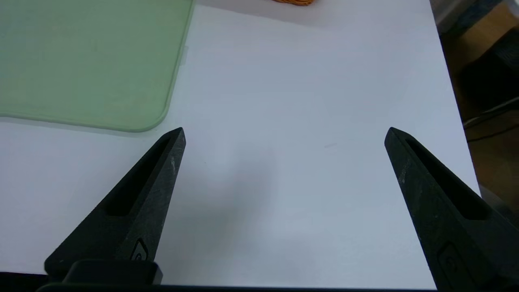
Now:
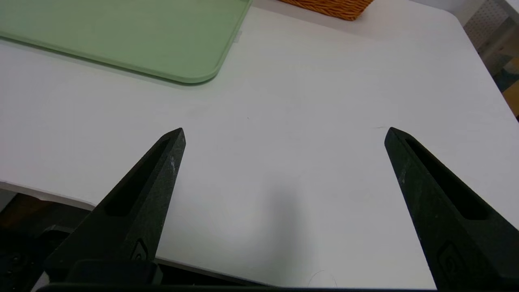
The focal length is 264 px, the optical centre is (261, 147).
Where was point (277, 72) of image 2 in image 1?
[229, 96]
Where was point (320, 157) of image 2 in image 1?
[271, 191]
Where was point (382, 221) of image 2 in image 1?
[324, 245]
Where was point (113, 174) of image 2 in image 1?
hidden
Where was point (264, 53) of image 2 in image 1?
[214, 72]
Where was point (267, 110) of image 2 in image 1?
[220, 147]
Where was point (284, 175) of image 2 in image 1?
[239, 217]
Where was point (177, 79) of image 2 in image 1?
[128, 129]
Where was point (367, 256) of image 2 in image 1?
[309, 280]
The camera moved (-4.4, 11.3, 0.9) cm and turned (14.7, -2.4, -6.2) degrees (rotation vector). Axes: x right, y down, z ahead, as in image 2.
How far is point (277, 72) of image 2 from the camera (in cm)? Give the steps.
In image 1: (229, 96)
Lens distortion: small
Without the rotation = (229, 96) rotated by (-14.7, 2.4, 6.2) degrees = (243, 162)
Disparity in y = 162 - 72 = 90 px
Pixels from centre = 162 - 147 = 15 px
Depth = (focal length * move down - pixels from centre * move ahead) / disparity = (264 * 11.3 - 15 * 0.9) / 90 = (2983.2 - 13.5) / 90 = 2969.7 / 90 = 33.0 cm
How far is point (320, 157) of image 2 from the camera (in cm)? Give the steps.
In image 1: (271, 191)
Lens distortion: small
Without the rotation = (271, 191) rotated by (-14.7, 2.4, 6.2) degrees = (274, 267)
Disparity in y = 267 - 157 = 110 px
Pixels from centre = 267 - 147 = 120 px
Depth = (focal length * move down - pixels from centre * move ahead) / disparity = (264 * 11.3 - 120 * 0.9) / 110 = (2983.2 - 108) / 110 = 2875.2 / 110 = 26.1 cm
